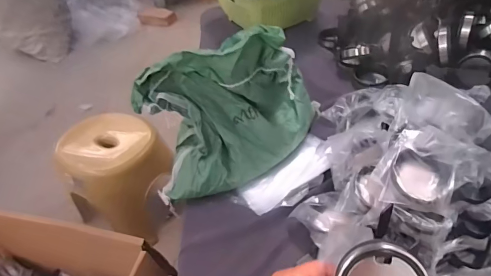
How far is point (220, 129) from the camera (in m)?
0.494
